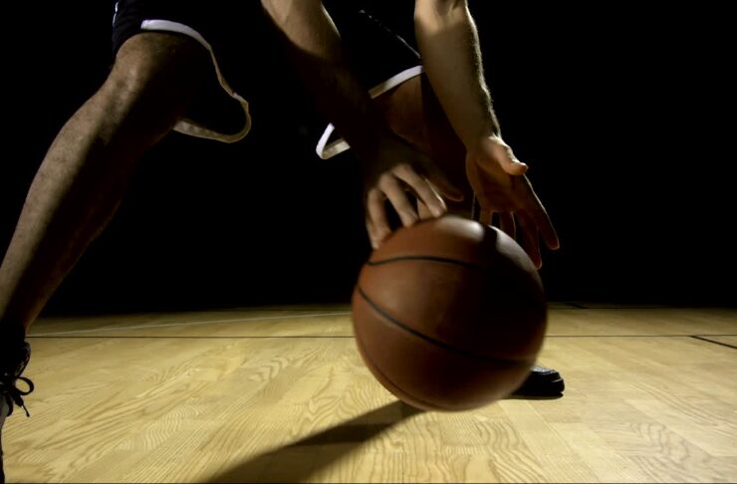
Of the point at (36, 223) and the point at (467, 54), the one in front from the camera's view is the point at (36, 223).
Going straight from the point at (36, 223) to the basketball at (449, 315) covers 0.55 metres.
From where the picture was taken, the basketball at (449, 315) is about 0.99 metres away.
The vector from the point at (443, 56) to the point at (381, 191) has a length of 0.45 metres.
From the camera's viewpoint, the farther of the point at (443, 56) and the point at (381, 191) is the point at (443, 56).
